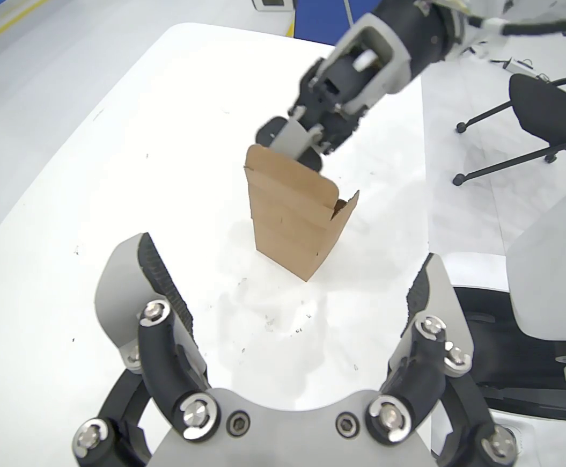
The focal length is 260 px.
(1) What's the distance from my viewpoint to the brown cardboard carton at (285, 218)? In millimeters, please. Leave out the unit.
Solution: 234
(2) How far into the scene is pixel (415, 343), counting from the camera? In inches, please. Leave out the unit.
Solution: 3.0
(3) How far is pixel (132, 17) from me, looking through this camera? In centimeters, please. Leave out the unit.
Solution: 203.3
